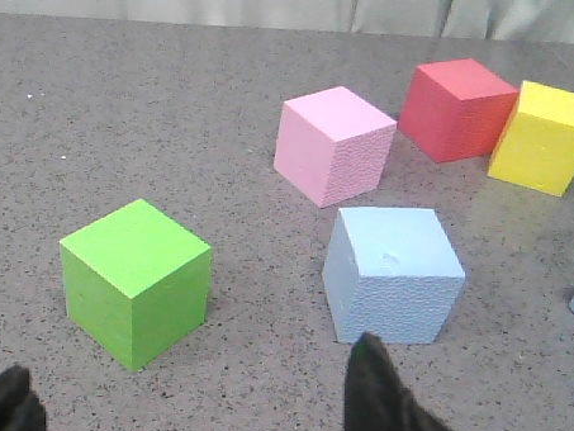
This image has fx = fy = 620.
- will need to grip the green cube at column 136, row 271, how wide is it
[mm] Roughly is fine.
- roughly 90 mm
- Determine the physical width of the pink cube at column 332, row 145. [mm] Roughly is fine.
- roughly 85 mm
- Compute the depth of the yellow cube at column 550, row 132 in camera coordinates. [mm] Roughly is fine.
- roughly 485 mm
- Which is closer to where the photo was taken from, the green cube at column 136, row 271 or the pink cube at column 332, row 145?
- the green cube
